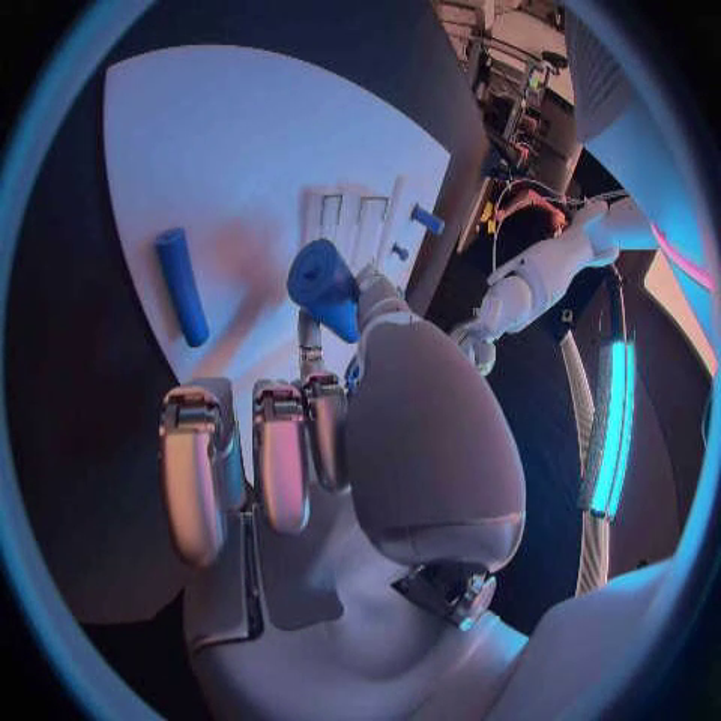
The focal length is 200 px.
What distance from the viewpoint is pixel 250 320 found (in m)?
0.132

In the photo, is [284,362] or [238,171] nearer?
[238,171]

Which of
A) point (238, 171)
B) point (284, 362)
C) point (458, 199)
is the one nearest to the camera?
point (238, 171)

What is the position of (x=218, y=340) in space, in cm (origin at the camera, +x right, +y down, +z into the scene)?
(-9.2, -1.0, 11.6)

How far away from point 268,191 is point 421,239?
12.38 inches

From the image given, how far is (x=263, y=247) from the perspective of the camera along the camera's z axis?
0.370ft

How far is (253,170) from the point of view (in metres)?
0.081

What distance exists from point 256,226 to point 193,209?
0.039 metres

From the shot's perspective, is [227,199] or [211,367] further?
[211,367]

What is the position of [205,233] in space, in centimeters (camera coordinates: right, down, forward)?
(-7.7, -5.1, 7.9)

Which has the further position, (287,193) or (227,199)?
(287,193)

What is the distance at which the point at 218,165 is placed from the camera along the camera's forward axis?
0.217 ft

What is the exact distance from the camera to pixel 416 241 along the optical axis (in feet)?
1.037

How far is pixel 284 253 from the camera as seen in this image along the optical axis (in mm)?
128

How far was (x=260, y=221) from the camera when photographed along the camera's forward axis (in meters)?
0.102

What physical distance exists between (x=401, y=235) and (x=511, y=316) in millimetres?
276

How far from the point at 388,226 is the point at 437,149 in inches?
5.29

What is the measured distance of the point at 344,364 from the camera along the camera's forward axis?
33.1 centimetres

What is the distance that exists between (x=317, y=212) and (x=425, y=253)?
1.165 ft

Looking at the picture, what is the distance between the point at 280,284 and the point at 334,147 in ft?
0.290

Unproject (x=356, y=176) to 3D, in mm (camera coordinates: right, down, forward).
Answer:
(0, -120, 140)

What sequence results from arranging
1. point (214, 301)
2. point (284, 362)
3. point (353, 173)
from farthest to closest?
point (284, 362) → point (353, 173) → point (214, 301)

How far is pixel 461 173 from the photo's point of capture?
333 mm
